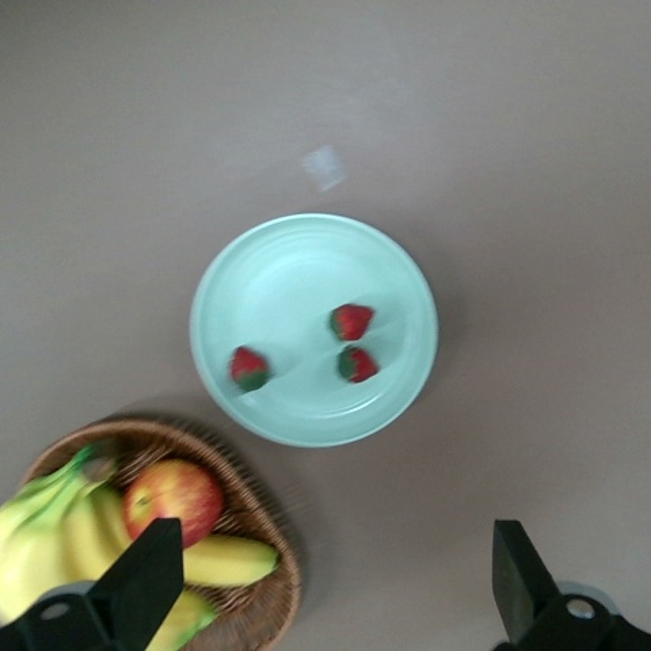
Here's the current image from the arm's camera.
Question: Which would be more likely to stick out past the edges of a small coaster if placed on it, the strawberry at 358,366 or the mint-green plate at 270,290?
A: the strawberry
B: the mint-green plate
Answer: B

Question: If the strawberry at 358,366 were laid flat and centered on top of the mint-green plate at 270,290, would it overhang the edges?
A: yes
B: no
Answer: B

